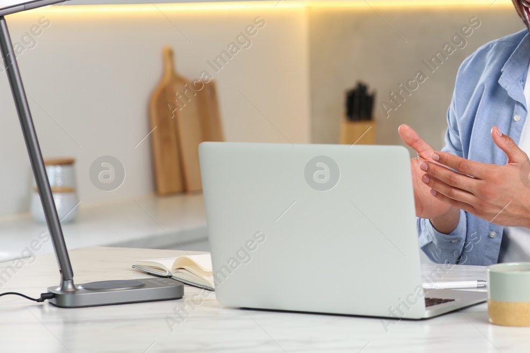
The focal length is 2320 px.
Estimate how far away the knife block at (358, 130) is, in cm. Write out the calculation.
Opposite edges: (340, 130), (375, 130)
Real size ≈ 9.9 cm
Apparent size = 375 − 340 = 35 px
Distance from the camera = focal length × real size ÷ apparent size = 2320 × 9.9 ÷ 35 = 656.2 cm
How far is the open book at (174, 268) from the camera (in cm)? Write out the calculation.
Opposite edges: (132, 266), (211, 260)
Real size ≈ 11.3 cm
Apparent size = √((211 − 132)² + (266 − 260)²) = 79 px
Distance from the camera = focal length × real size ÷ apparent size = 2320 × 11.3 ÷ 79 = 331.8 cm
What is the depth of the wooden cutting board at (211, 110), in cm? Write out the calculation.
Opposite edges: (204, 80), (213, 141)
Real size ≈ 15.9 cm
Apparent size = √((213 − 204)² + (141 − 80)²) = 62 px
Distance from the camera = focal length × real size ÷ apparent size = 2320 × 15.9 ÷ 62 = 595.0 cm
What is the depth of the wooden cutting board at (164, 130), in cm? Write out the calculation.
Opposite edges: (162, 49), (171, 194)
Real size ≈ 35.9 cm
Apparent size = √((171 − 162)² + (194 − 49)²) = 145 px
Distance from the camera = focal length × real size ÷ apparent size = 2320 × 35.9 ÷ 145 = 574.4 cm
